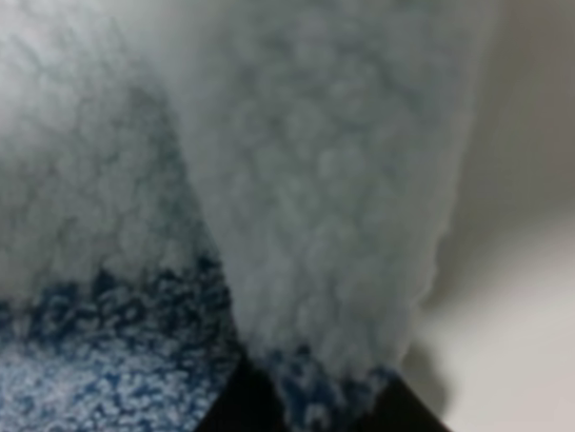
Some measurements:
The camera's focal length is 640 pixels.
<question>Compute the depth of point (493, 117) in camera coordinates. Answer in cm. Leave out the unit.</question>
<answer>10.1</answer>
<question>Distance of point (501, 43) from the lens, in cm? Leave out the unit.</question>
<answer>9.6</answer>
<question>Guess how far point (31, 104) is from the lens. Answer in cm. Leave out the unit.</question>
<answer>9.5</answer>
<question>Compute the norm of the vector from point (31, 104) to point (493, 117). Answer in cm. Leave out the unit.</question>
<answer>7.1</answer>
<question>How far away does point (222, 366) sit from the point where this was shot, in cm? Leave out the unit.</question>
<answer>11.0</answer>
